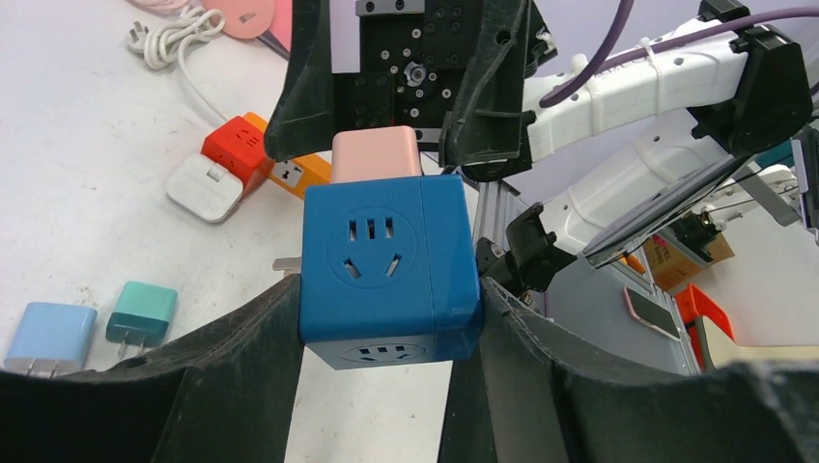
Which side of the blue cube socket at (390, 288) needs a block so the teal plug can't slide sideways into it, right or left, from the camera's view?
Left
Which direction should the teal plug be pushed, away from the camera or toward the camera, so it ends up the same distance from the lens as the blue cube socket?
Toward the camera
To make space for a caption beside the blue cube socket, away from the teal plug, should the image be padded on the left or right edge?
Right
